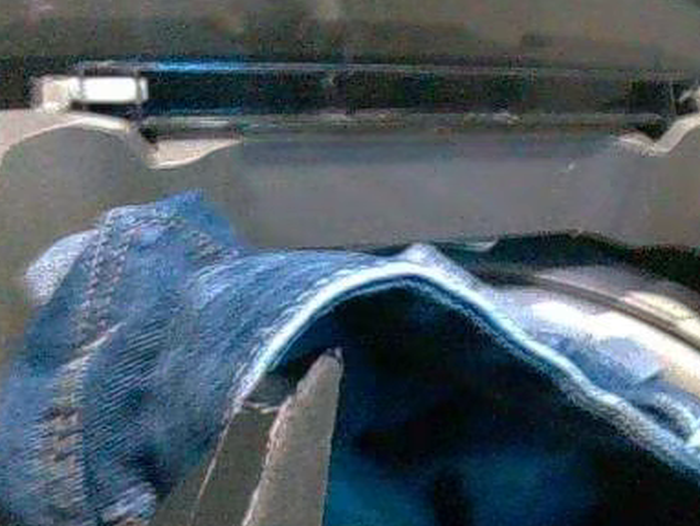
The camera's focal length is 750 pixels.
The point at (495, 88) vs the point at (642, 336), which is nearer the lens? Answer in a sentence.
The point at (495, 88) is closest.
distance from camera to the point at (72, 308) in m? Answer in a sentence.
I'd say 0.200 meters.
closer to camera: the point at (323, 367) or the point at (310, 37)? Tell me briefly.
Should be the point at (323, 367).
Tell me the distance from the camera to the point at (2, 112). Give it in m. Tell me briefly.
Depth: 0.314 meters.
